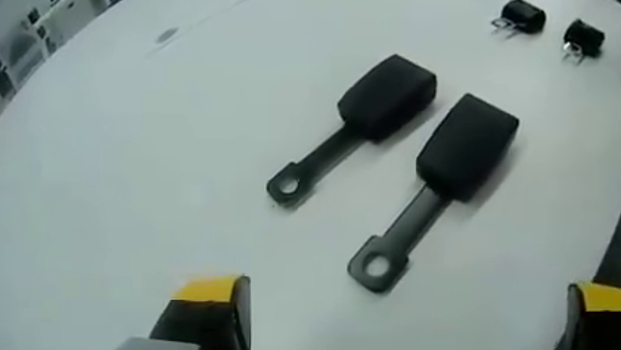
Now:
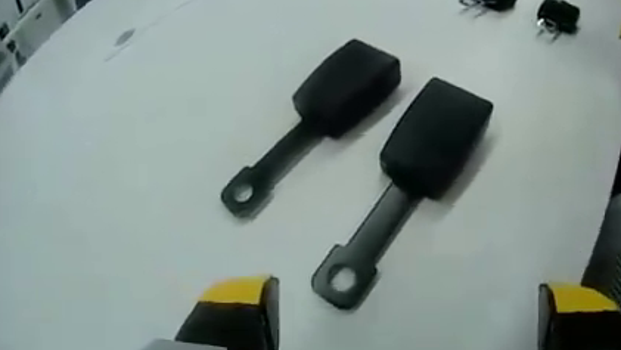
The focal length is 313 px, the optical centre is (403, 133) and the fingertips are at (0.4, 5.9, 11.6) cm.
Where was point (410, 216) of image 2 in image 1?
[441, 214]
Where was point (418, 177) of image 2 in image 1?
[449, 185]
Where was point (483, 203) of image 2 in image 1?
[508, 208]
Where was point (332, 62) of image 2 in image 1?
[375, 75]
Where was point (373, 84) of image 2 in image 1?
[412, 97]
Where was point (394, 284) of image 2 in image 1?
[423, 273]
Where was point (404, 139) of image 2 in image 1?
[439, 148]
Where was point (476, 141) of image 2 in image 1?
[503, 151]
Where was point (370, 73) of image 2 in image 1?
[410, 86]
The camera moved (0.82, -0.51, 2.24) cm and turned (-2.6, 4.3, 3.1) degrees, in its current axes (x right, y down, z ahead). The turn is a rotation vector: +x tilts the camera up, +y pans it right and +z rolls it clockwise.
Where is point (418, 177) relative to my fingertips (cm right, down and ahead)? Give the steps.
In image 1: (449, 185)
Lens distortion: small
Without the rotation = (449, 185) rotated by (2.6, -4.3, -3.1) degrees = (427, 168)
Disparity in x = 427 - 418 = 9 px, too small to triangulate
Depth ≈ 18.0 cm
Right of the camera = (x - centre x) * depth / focal length = (418 - 403) * 18.0 / 313 = 0.9 cm
Down from the camera = (y - centre y) * depth / focal length = (177 - 133) * 18.0 / 313 = 2.5 cm
Offset = (right, down, depth) - fingertips = (0.9, 2.5, 18.0) - (0.4, 5.9, 11.6) = (0.5, -3.4, 6.4) cm
Between the fingers? no
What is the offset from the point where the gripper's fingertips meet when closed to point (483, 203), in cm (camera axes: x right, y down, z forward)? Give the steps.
In image 1: (508, 208)
Lens distortion: too large to triangulate
Depth ≈ 18.9 cm
Right of the camera ≈ 5.0 cm
Down from the camera ≈ 4.3 cm
Offset = (right, down, depth) - fingertips = (5.0, 4.3, 18.9) - (0.4, 5.9, 11.6) = (4.6, -1.6, 7.3) cm
Between the fingers? no
